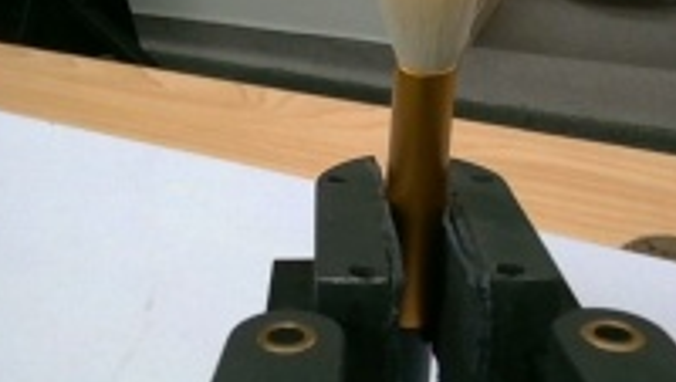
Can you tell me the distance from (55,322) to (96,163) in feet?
0.372

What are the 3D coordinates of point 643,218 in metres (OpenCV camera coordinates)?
(0.142, 0.013, 0.341)

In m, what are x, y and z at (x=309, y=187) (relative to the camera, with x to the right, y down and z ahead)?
(-0.014, -0.002, 0.361)

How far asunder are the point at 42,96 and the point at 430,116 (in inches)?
18.31

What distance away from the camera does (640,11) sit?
1652mm

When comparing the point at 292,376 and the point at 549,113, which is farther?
the point at 549,113

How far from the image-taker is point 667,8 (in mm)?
1653

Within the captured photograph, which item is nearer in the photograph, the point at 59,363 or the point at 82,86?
the point at 59,363

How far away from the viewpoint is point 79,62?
1.758 feet

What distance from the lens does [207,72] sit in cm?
162.3

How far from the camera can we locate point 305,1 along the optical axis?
154.8cm

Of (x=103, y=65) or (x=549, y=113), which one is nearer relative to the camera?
(x=103, y=65)

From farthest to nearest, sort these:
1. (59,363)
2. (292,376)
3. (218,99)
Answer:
(218,99), (59,363), (292,376)

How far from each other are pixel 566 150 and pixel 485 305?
327 mm

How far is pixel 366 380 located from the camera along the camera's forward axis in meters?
0.081

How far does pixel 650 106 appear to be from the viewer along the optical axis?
1.384 meters

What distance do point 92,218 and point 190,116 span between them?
0.115 meters

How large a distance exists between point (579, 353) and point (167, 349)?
0.247 meters

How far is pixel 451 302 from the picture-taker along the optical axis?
9.1 cm

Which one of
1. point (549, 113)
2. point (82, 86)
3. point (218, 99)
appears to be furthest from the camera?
point (549, 113)

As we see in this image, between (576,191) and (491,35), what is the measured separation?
137.8cm

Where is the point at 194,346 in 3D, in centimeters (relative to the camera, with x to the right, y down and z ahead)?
(-5.7, 6.2, 29.3)

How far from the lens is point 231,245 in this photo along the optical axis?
0.336 meters
